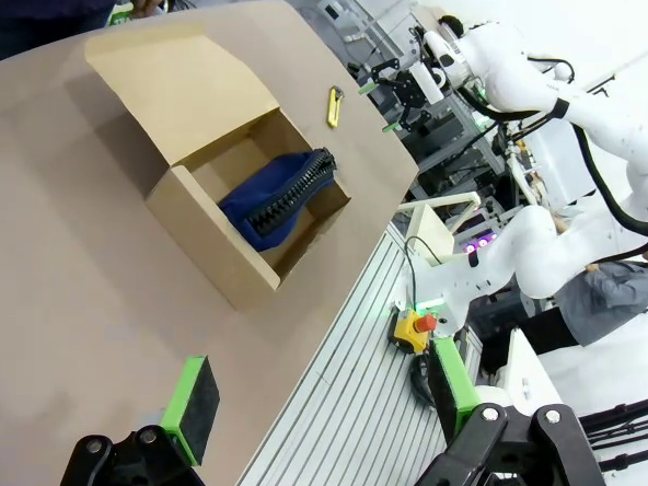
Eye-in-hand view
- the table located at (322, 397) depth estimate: 699 mm
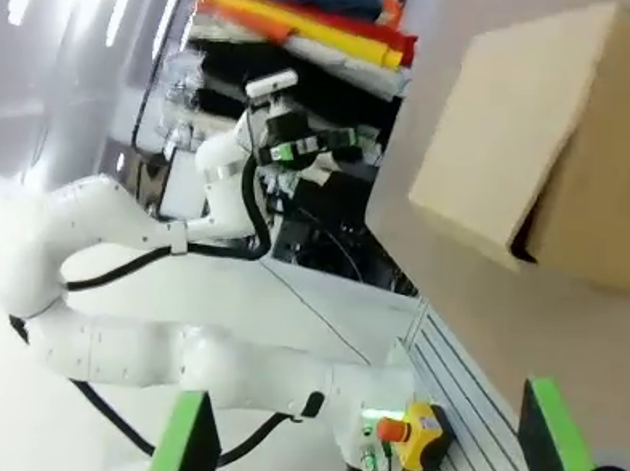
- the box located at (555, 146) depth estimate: 341 mm
